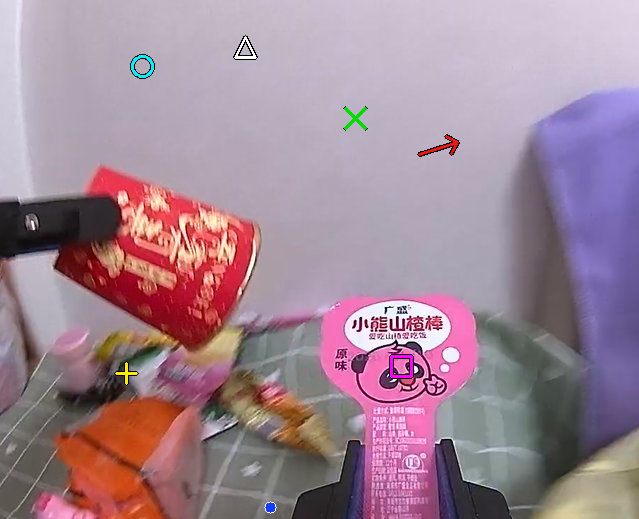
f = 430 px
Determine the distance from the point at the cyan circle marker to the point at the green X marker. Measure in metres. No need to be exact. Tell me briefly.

Around 0.24m.

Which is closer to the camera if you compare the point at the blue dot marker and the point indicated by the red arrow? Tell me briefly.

the point at the blue dot marker

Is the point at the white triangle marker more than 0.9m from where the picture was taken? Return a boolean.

False

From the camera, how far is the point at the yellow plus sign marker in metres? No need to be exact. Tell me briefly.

About 0.42m.

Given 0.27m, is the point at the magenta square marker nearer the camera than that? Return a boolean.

True

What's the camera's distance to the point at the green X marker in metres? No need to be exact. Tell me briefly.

Approximately 0.37m.

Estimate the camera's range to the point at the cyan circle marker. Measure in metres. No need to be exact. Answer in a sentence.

The point at the cyan circle marker sits about 0.40m away.

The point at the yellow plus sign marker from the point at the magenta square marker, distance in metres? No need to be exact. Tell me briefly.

Just about 0.39m.

